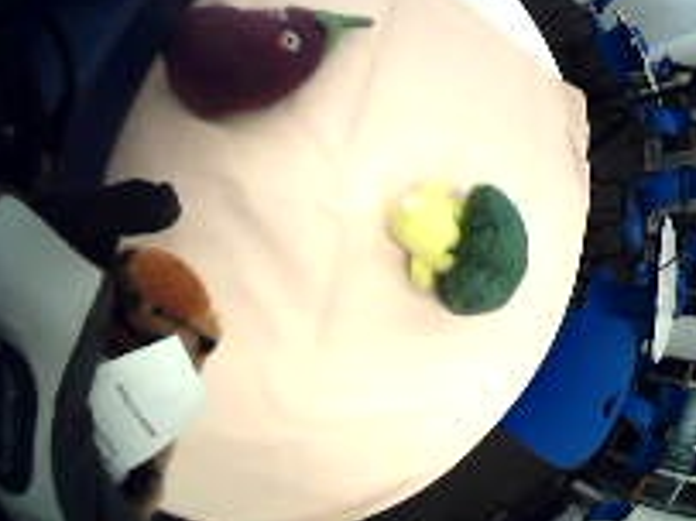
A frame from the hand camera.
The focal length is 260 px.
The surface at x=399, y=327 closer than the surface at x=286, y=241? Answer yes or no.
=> No
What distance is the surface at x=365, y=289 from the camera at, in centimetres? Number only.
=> 25.7
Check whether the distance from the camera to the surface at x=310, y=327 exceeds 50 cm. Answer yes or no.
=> No
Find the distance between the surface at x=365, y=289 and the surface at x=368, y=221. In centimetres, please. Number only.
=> 6.8
